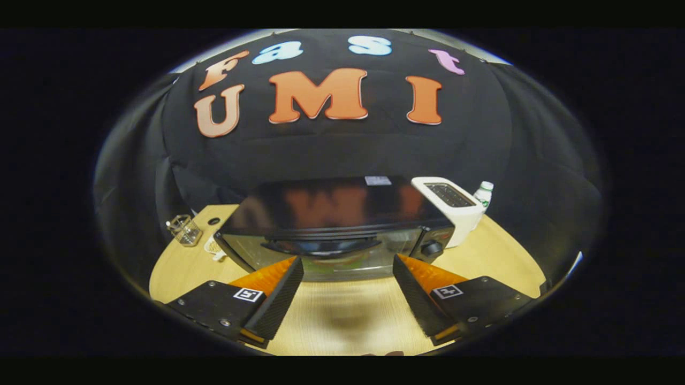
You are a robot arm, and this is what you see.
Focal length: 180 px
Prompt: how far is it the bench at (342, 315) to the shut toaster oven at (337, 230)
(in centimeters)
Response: 20.9 centimeters.

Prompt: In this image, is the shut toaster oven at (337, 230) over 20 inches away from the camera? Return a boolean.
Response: False

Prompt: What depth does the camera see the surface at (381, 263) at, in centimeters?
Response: 28.3 centimeters.

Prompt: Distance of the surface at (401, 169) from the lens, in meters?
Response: 0.654 meters.

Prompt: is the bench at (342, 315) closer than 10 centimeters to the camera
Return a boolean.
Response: False

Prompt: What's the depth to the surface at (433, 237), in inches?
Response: 9.2 inches.

